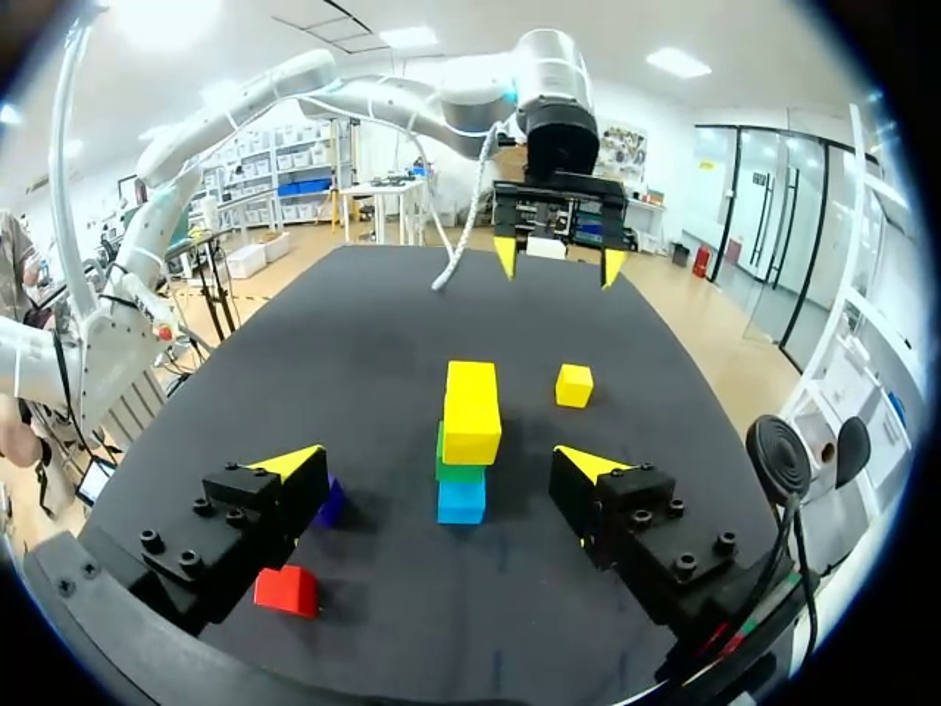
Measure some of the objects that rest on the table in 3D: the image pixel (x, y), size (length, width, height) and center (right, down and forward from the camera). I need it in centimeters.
blue block: [458, 502], [2.9, 2.0, 2.9], [-0.5, 10.4, 19.4] cm

